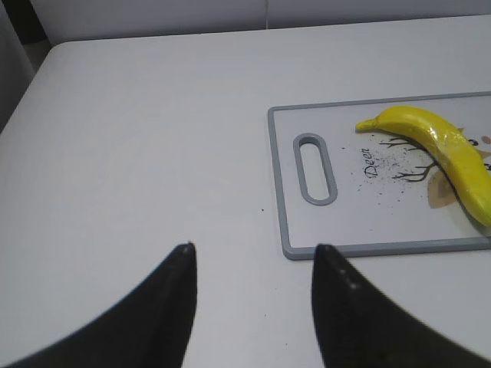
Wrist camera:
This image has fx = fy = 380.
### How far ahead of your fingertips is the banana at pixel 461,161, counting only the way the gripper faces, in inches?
10.9 in from the fingertips.

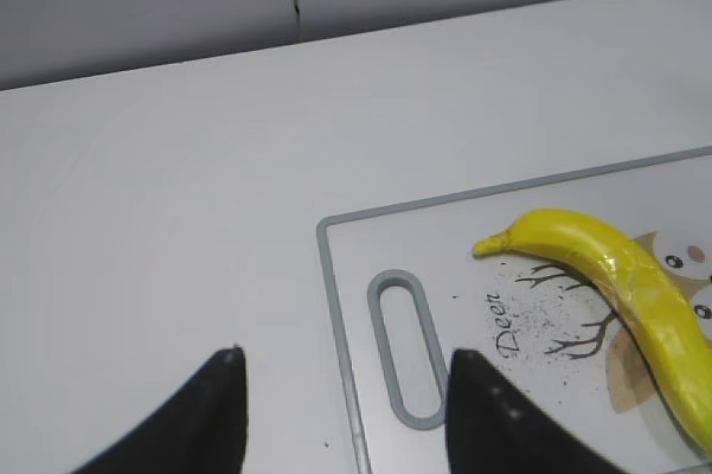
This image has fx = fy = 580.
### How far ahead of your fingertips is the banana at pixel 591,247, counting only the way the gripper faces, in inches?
10.2 in from the fingertips.

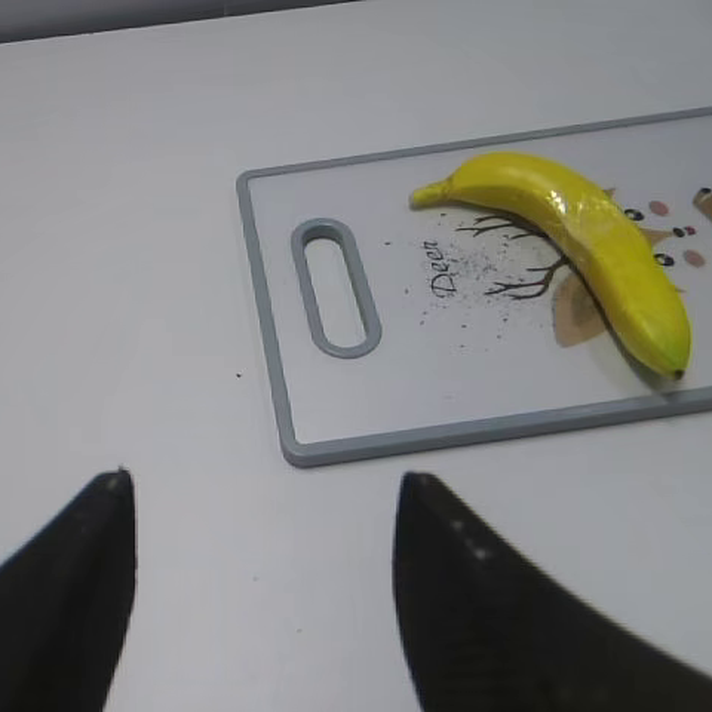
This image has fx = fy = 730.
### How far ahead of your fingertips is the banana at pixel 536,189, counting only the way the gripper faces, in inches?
13.3 in from the fingertips.

